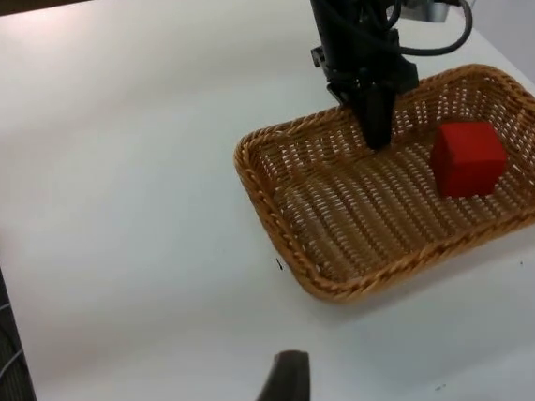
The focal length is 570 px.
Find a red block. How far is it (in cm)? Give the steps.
Location: (468, 158)
Edge pixels: (430, 159), (506, 159)
Size in pixels = 506 - 430 = 76 px
Real size ≈ 8.1 cm
Distance from the camera = focal length * real size / size in pixels = 570 * 8.1 / 76 = 60.8 cm
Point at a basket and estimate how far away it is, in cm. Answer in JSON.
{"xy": [355, 216], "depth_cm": 58.9}
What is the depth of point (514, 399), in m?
0.509
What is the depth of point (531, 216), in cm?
53.3
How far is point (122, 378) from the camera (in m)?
0.479
